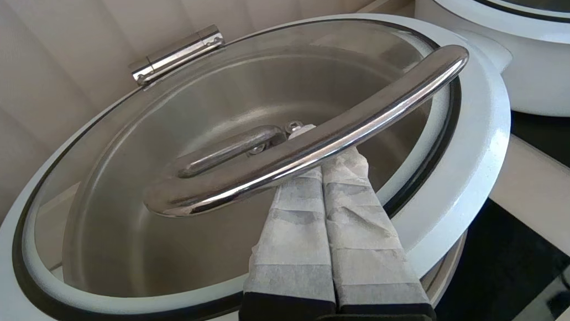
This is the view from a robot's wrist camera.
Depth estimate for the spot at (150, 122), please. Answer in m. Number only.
0.375
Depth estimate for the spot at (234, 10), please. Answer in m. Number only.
0.467
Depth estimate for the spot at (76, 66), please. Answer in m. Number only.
0.411
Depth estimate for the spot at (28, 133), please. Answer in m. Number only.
0.422
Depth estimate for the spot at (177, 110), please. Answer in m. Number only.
0.393
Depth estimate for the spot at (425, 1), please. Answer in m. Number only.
0.406
